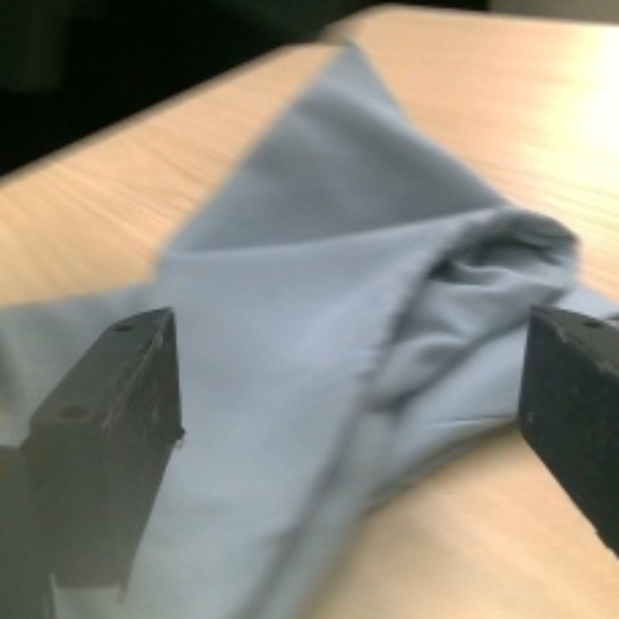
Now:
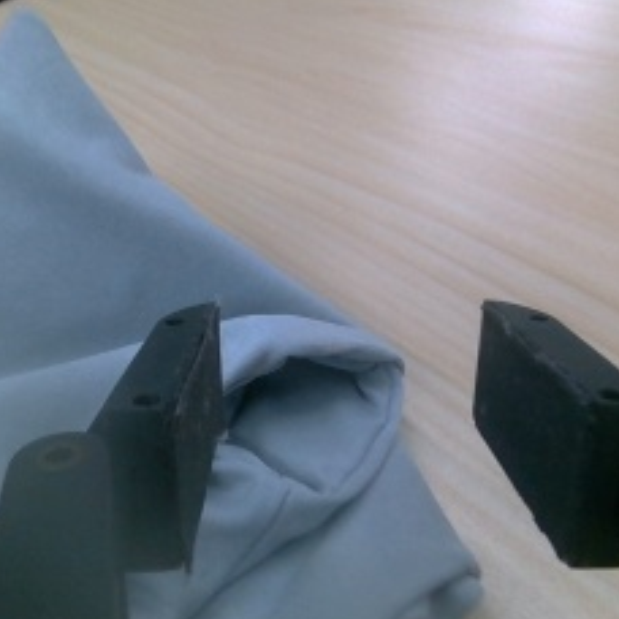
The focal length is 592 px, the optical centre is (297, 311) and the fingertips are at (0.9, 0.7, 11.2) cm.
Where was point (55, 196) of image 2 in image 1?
[371, 138]
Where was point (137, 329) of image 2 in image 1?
[403, 221]
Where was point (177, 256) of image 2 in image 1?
[434, 177]
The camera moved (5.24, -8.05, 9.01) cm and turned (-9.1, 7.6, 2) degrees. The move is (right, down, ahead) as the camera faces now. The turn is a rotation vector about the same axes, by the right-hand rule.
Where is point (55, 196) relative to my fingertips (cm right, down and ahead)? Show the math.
In image 1: (371, 138)
Lens distortion: small
Corrected for the turn = (371, 138) rotated by (9.1, -7.6, -2) degrees = (286, 30)
Shift in x = 286 − 55 = 231 px
Pixels from centre = 286 − 297 = -11 px
Depth = (focal length × move right − pixels from centre × move ahead) ÷ shift = (592 × 5.24 − (-11) × 9.01) ÷ 231 = (3102.08 − (-99.11)) ÷ 231 = 3201.19 ÷ 231 = 13.9 cm
Right of the camera = (x − centre x) × depth ÷ focal length = (55 − 297) × 13.9 ÷ 592 = -5.7 cm
Down from the camera = (y − centre y) × depth ÷ focal length = (196 − 311) × 13.9 ÷ 592 = -2.7 cm
From the fingertips = (right, down, depth) − fingertips = (-5.7, -2.7, 13.9) − (0.9, 0.7, 11.2) = (-6.6, -3.4, 2.7) cm
Would closing now pinch that exact spot? no
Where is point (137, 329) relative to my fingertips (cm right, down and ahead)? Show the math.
In image 1: (403, 221)
Lens distortion: small
Corrected for the turn = (403, 221) rotated by (9.1, -7.6, -2) degrees = (321, 121)
Shift in y = 121 − 329 = -208 px
Pixels from centre = 121 − 311 = -190 px
Depth = (focal length × move down − pixels from centre × move ahead) ÷ shift = (592 × (-8.05) − (-190) × 9.01) ÷ (-208) = (-4765.6 − (-1711.9)) ÷ (-208) = -3053.7 ÷ (-208) = 14.7 cm
Right of the camera = (x − centre x) × depth ÷ focal length = (137 − 297) × 14.7 ÷ 592 = -4.0 cm
Down from the camera = (y − centre y) × depth ÷ focal length = (329 − 311) × 14.7 ÷ 592 = 0.4 cm
From the fingertips = (right, down, depth) − fingertips = (-4.0, 0.4, 14.7) − (0.9, 0.7, 11.2) = (-4.9, -0.3, 3.5) cm
Would closing now pinch that exact spot? no
